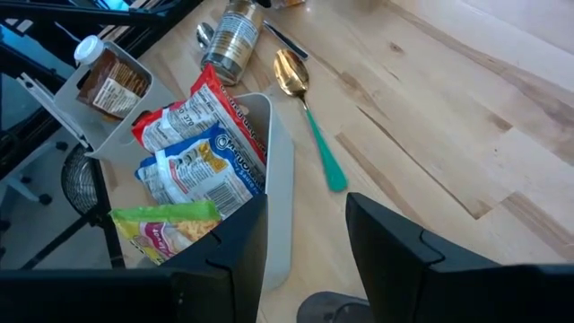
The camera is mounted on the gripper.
Input: Compute the displacement from the fingertips to the metal spoon at 291,73 in the end-effector frame.
(A) 0 inches to the left, 1 inch up, 11 inches forward
(B) 0 inches to the left, 1 inch down, 11 inches forward
Output: (A) 0 inches to the left, 1 inch up, 11 inches forward
Input: What distance lies between the green handle and the tips of the gripper?
(A) 5 inches
(B) 29 inches
(C) 9 inches
(D) 16 inches
Output: (C) 9 inches
